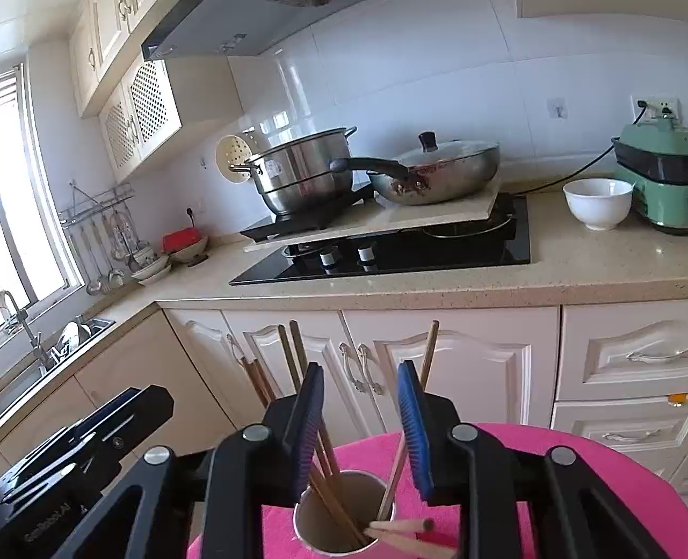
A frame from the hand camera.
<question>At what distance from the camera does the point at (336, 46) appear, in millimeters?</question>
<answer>924 millimeters</answer>
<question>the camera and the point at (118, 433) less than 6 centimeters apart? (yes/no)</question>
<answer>no</answer>
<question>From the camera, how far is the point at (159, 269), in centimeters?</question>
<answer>144.3 centimeters</answer>
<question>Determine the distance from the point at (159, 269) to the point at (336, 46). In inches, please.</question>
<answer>49.3 inches</answer>
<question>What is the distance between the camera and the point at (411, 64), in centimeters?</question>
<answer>85.2 centimeters</answer>
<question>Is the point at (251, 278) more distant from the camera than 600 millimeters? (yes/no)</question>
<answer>yes</answer>
